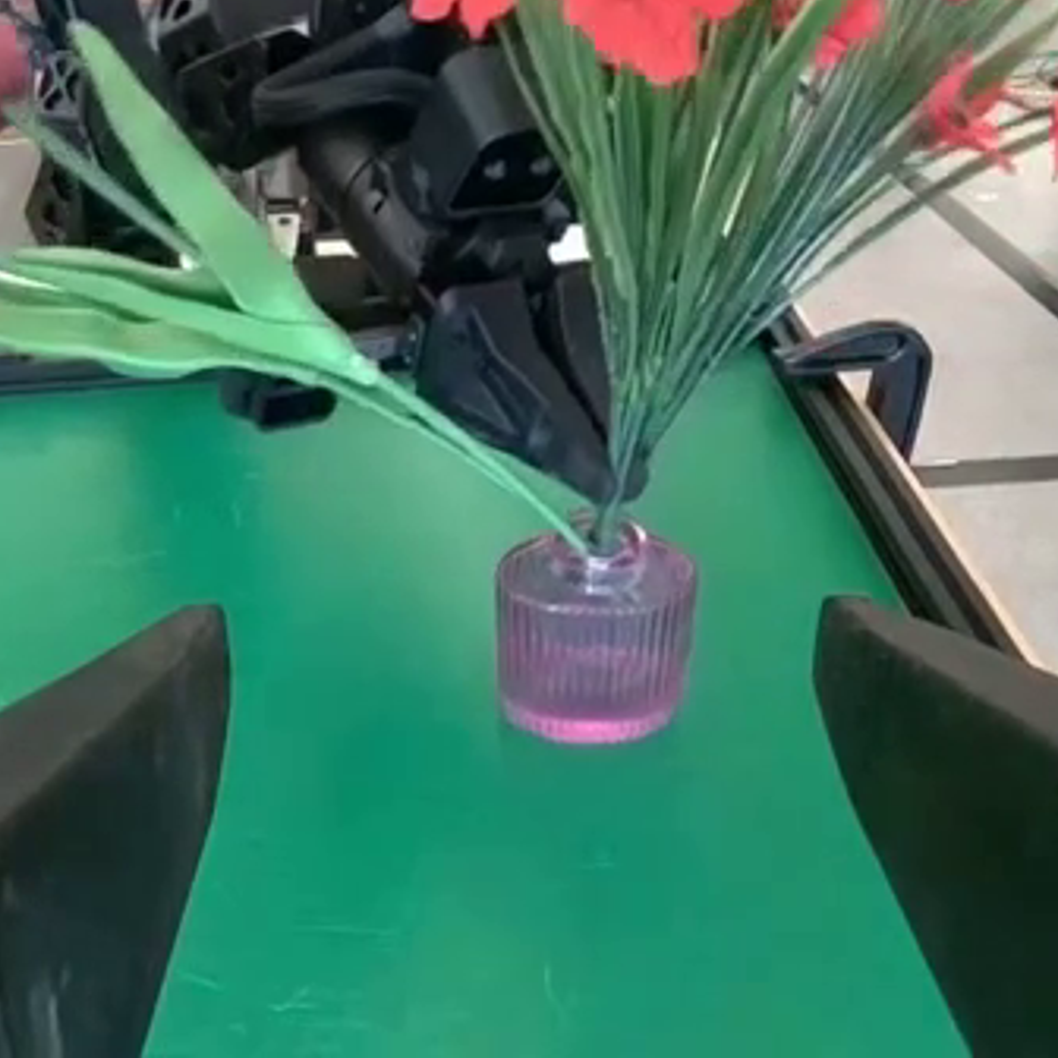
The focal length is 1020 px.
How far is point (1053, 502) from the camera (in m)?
1.818
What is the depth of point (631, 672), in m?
0.349
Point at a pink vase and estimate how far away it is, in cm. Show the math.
Location: (599, 634)
Edge pixels: (499, 632), (691, 632)
Span in pixels = 691 - 499 = 192 px
Real span: about 6.8 cm
Distance = focal length * real span / span in pixels = 1020 * 6.8 / 192 = 36.1 cm
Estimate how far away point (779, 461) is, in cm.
50.9
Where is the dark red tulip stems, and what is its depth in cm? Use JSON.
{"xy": [92, 297], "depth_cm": 28.8}
